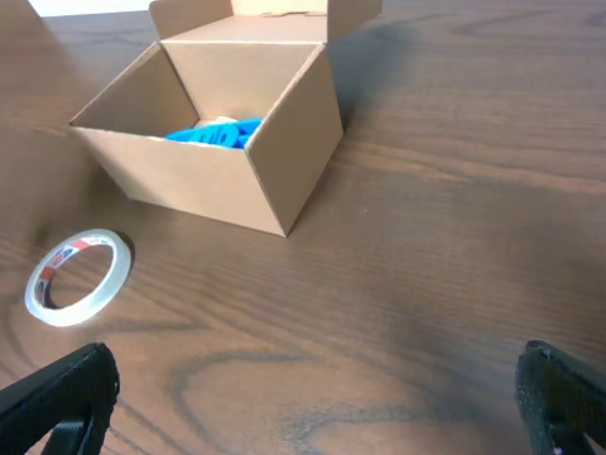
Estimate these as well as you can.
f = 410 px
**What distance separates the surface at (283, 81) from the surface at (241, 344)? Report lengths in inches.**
10 in

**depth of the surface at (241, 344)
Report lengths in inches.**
12 in

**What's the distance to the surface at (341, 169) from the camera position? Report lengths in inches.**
15 in

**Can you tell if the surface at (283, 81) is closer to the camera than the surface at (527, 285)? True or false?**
false

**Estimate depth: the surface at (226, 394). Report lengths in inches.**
11 in

